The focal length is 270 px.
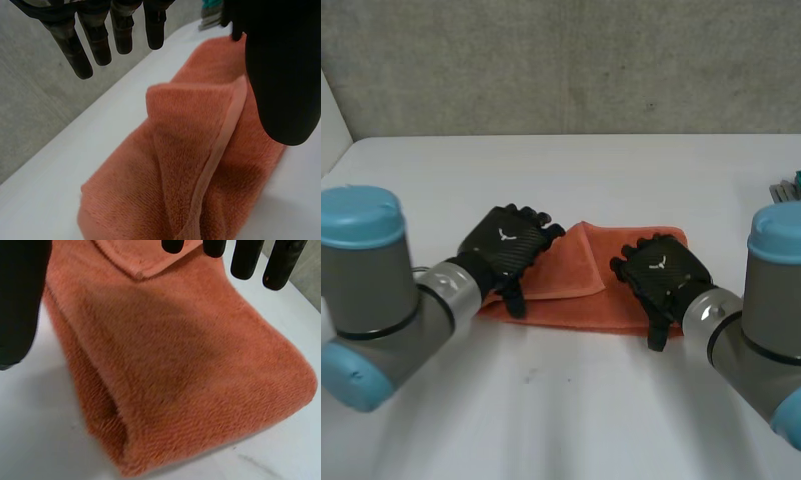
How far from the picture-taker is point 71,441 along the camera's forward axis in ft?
0.459

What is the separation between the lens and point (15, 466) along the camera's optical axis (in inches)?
4.79

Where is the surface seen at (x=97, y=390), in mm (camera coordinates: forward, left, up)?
(144, 33, -16)

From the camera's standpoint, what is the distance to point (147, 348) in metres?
0.156

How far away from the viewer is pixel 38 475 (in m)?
0.124

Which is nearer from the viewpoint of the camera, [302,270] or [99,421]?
[99,421]

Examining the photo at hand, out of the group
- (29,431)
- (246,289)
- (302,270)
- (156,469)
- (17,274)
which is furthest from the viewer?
(302,270)

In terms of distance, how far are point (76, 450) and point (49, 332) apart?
2.74 inches

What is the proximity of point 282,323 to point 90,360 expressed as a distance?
343 millimetres

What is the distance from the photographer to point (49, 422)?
0.140 m

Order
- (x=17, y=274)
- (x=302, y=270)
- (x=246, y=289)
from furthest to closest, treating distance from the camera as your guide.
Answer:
(x=302, y=270) > (x=246, y=289) > (x=17, y=274)

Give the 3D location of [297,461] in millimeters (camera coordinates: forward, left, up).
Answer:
(227, -113, -84)

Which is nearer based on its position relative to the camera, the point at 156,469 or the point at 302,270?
the point at 156,469

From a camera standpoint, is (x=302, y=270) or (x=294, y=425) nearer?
(x=294, y=425)

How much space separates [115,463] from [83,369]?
0.170 ft

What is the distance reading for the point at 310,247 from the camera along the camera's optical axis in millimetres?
584

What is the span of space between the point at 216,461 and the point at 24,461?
11.6cm

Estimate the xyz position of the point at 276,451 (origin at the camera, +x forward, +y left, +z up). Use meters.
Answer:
(0.220, -0.093, -0.074)

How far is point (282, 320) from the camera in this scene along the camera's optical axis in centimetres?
41.0

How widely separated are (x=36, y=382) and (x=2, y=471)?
46mm

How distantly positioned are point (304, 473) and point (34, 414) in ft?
0.684

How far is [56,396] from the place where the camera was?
150mm

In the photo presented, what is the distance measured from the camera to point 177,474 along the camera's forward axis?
0.528 feet
